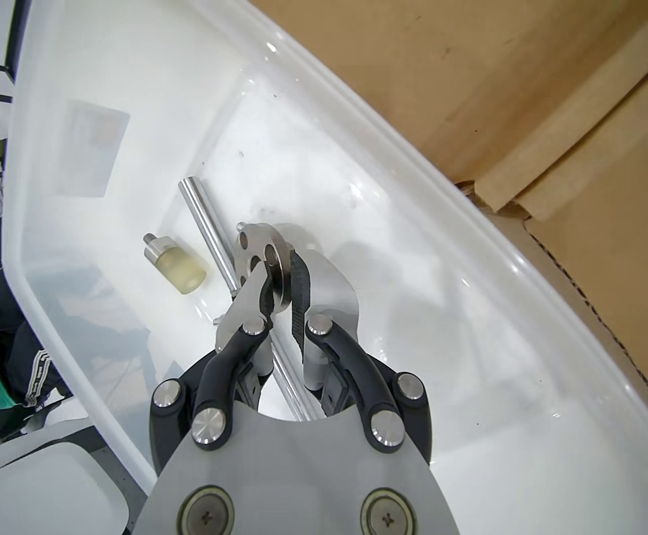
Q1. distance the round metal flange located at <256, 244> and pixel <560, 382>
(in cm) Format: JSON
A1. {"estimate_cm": 18.0}

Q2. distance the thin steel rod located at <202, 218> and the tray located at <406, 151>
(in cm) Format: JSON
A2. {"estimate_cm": 14.2}

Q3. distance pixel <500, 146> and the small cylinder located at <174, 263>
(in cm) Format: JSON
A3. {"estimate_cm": 21.8}

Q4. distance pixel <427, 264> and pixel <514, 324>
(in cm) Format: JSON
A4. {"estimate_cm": 5.5}

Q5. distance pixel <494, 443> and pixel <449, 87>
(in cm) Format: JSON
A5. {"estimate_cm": 20.1}

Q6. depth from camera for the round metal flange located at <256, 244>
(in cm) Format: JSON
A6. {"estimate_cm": 12.7}

